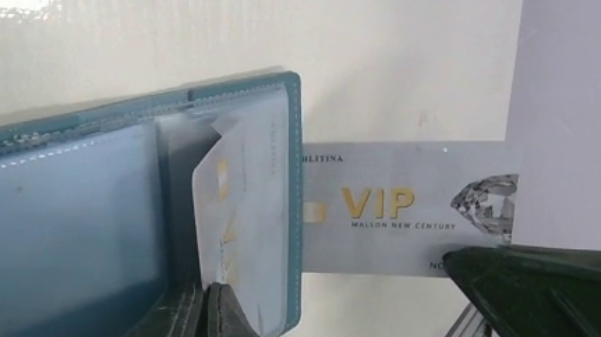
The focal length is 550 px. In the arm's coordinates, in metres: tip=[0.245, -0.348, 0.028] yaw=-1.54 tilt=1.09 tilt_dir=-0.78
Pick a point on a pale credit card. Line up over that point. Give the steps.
Pale credit card: at (230, 204)
Where the gripper would land: (144, 272)
Gap right in the picture ~ 0.024 m
Gap up in the picture ~ 0.019 m
Picture right, in the arm's axes = (cos(yaw), sin(yaw)) = (cos(-1.54), sin(-1.54)) = (0.031, -1.000)
Picture up, in the arm's axes = (-sin(yaw), cos(yaw)) = (1.000, 0.031)
Move = gap right * picture right + gap up * picture up = 0.024 * (0.031, -1.000) + 0.019 * (1.000, 0.031) = (0.020, -0.023) m
New position = tip + move = (0.245, -0.348) + (0.020, -0.023) = (0.265, -0.371) m
Distance to move = sqrt(0.020**2 + (-0.023)**2) = 0.030 m
Lined up before moving (within 0.02 m)? 0.030 >= 0.02, so no
